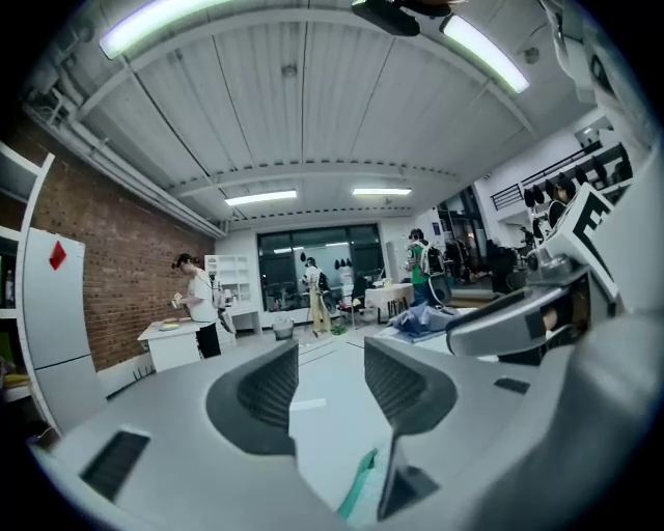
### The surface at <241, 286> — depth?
Approximately 3.32 meters

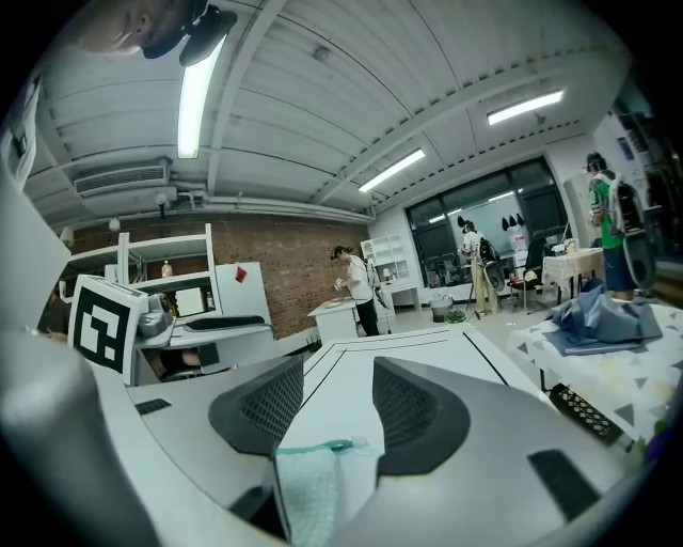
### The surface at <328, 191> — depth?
Approximately 2.77 meters

